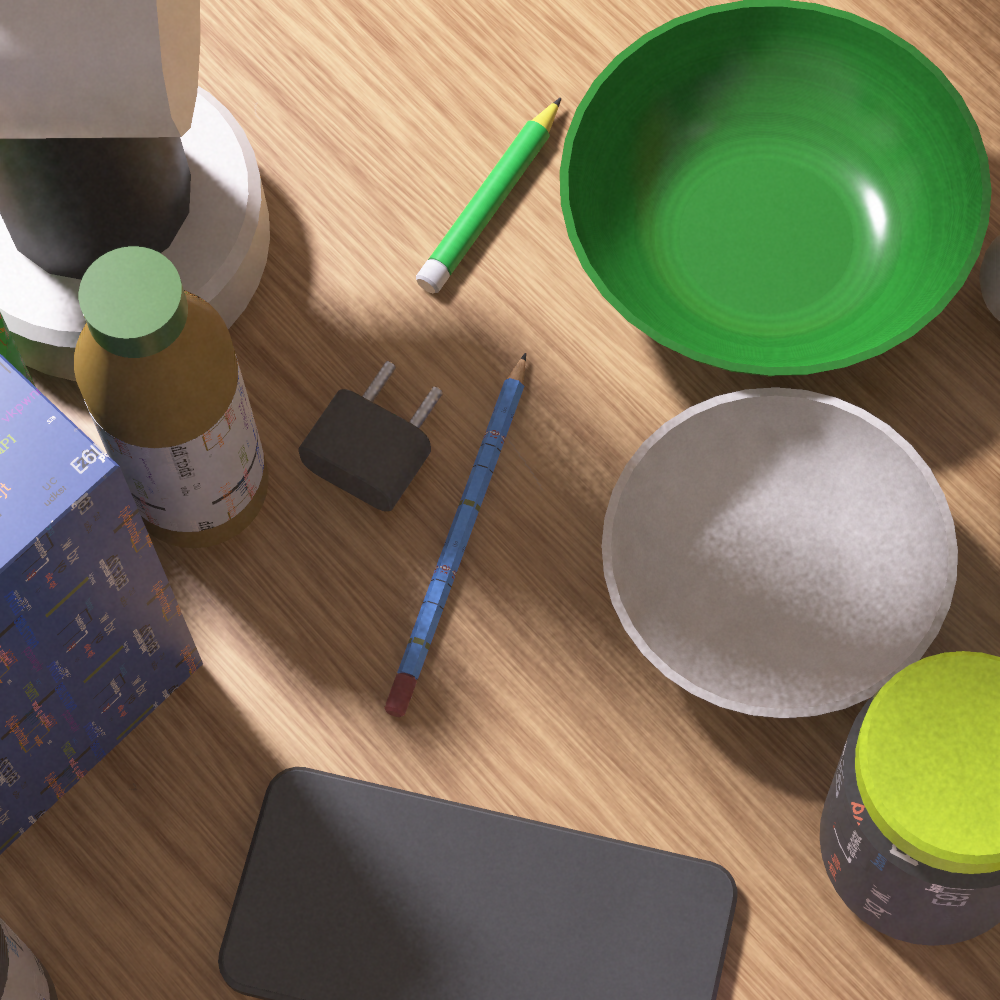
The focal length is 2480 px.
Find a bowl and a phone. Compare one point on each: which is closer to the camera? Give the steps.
Bowl: pixel (775, 187), depth ≈ 88.2 cm
Phone: pixel (462, 904), depth ≈ 78.1 cm
Compare the depths: 78.1 < 88.2
Closer to the camera: phone
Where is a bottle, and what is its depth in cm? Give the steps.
Location: (169, 400)
Opposite edges: (95, 426), (238, 367)
Apparent size = √((238 - 95)² + (426 - 367)²) = 155 px
Physical size ≈ 4.8 cm
Depth = focal length · physical size / apparent size = 2480 · 4.8 / 155 = 76.8 cm
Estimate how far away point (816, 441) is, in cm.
82.8
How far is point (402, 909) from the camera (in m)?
0.781
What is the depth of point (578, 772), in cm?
80.5
